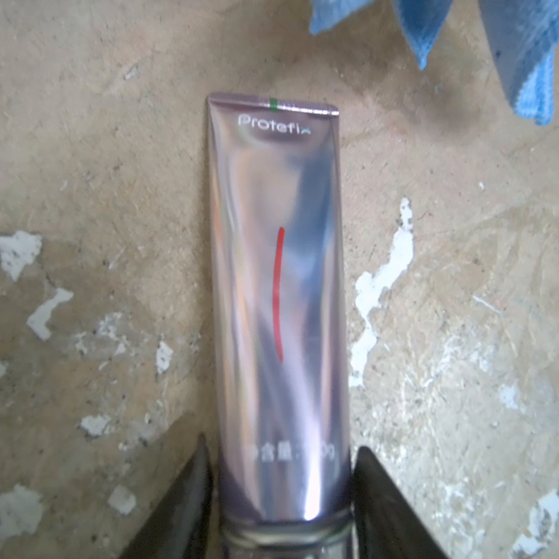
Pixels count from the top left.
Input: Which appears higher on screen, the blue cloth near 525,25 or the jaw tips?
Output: The blue cloth near 525,25.
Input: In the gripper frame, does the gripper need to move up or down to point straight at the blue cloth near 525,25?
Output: Up.
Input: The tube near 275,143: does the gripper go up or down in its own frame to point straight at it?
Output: Up.
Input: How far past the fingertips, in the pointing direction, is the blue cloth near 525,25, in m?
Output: 0.062 metres.
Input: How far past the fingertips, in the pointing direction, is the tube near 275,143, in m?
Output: 0.064 metres.
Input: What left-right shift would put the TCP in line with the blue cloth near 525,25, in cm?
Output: Right 7.5 centimetres.
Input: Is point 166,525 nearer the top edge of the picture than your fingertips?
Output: No.
